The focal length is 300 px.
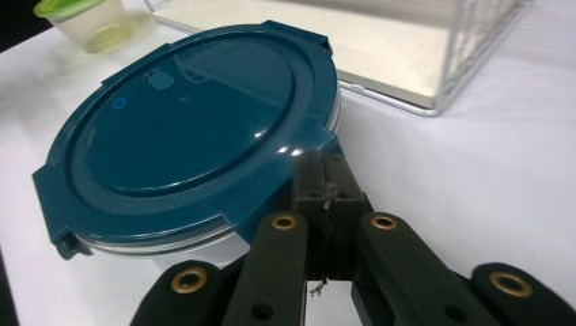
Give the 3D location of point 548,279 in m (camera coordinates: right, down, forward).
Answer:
(0.108, 0.048, 0.121)

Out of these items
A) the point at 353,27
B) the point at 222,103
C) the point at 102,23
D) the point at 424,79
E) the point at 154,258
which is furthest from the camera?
the point at 102,23

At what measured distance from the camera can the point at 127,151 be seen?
5.47 inches

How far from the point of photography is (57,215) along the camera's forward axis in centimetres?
11.5

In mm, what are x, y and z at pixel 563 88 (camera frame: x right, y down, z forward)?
(169, -46, 179)

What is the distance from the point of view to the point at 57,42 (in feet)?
1.477

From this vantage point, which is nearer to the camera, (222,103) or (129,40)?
(222,103)

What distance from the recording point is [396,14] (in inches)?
9.85

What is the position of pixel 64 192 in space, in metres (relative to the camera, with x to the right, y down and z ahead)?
(-0.096, 0.012, 0.126)

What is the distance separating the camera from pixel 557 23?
8.55 inches

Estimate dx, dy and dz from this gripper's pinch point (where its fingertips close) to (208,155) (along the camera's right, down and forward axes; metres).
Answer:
(-0.040, -0.011, 0.004)

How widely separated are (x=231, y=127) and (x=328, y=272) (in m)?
0.076

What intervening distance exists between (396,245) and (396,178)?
0.111m

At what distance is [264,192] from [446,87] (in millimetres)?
152

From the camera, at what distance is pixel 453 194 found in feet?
0.503

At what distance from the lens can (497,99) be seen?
18.6 centimetres

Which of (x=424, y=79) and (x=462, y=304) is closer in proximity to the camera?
(x=462, y=304)

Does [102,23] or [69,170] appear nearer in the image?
[69,170]

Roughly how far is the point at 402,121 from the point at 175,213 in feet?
0.503

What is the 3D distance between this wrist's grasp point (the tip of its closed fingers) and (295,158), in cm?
1.8

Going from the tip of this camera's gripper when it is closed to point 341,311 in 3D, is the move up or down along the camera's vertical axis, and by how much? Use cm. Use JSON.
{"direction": "down", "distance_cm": 5.7}

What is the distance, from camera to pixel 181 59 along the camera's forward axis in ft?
0.633

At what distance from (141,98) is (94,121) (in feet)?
0.099

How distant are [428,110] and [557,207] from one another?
0.083 metres

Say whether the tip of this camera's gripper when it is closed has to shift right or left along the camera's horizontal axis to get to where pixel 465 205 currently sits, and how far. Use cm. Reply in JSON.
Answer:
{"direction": "right", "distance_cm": 8.1}

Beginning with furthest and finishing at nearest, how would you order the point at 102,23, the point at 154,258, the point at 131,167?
1. the point at 102,23
2. the point at 154,258
3. the point at 131,167

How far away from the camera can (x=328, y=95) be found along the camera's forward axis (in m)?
0.129
